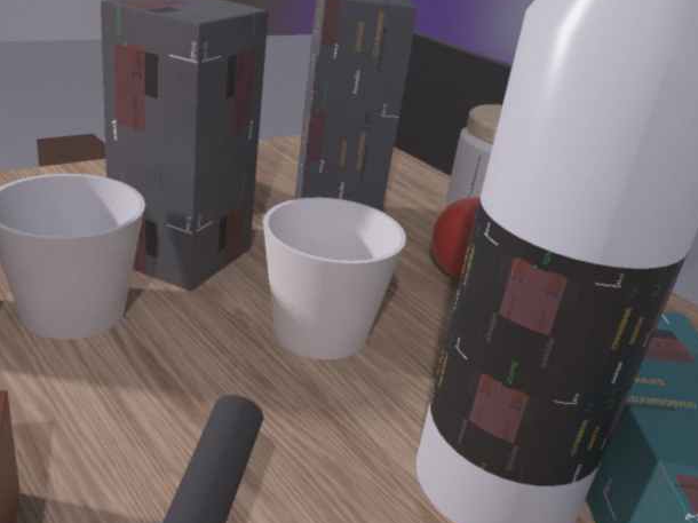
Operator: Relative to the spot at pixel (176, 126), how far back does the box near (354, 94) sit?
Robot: Looks like 89 millimetres.
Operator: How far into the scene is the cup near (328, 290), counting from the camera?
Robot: 412 millimetres from the camera.
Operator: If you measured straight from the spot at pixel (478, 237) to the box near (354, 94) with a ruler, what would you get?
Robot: The distance is about 263 millimetres.
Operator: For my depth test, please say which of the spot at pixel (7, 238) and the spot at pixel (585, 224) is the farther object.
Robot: The spot at pixel (7, 238) is further.
